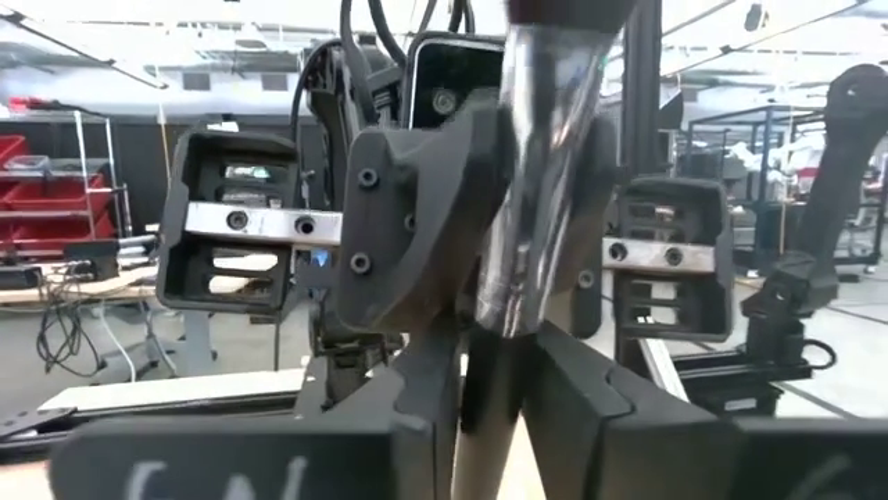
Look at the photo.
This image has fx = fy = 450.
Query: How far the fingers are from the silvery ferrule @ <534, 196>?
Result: 1.7 inches
